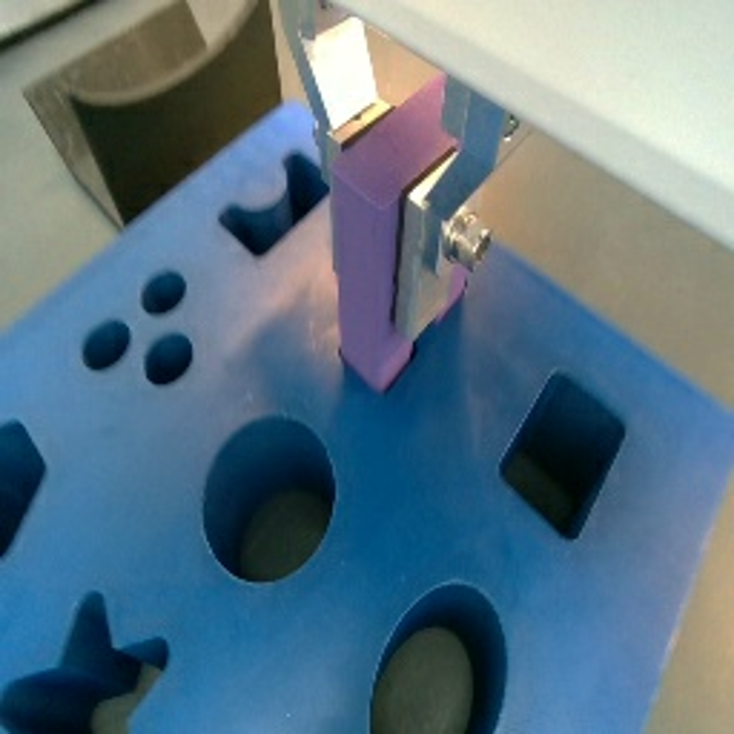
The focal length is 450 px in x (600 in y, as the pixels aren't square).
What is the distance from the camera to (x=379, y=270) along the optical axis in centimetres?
12.7

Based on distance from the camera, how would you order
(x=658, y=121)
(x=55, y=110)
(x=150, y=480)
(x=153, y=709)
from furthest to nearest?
(x=55, y=110)
(x=150, y=480)
(x=153, y=709)
(x=658, y=121)

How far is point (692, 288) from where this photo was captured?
9.73 inches

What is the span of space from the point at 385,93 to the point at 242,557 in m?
0.263

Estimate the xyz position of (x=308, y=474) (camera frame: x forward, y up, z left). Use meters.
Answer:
(0.182, -0.032, 0.020)

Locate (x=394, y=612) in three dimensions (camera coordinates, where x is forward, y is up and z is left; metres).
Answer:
(0.130, -0.053, -0.010)

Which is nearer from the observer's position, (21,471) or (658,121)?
(658,121)

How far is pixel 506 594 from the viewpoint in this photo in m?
0.132

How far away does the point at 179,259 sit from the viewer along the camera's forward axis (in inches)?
7.53

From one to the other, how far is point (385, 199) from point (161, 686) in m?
0.116

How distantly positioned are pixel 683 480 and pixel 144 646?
17.3 cm

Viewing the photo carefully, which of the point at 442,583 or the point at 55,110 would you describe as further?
the point at 55,110

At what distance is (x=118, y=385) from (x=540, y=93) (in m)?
0.155

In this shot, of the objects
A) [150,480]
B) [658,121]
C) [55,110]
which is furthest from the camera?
[55,110]

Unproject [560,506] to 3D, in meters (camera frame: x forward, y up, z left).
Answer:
(0.197, -0.045, -0.089)

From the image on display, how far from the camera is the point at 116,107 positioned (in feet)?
0.719

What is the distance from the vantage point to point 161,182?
10.10 inches

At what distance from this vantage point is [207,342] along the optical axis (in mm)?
172

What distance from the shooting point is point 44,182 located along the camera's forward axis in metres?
0.292

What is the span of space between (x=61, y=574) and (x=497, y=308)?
16.5cm

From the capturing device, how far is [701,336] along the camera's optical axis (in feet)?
0.766

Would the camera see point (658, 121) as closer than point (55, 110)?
Yes
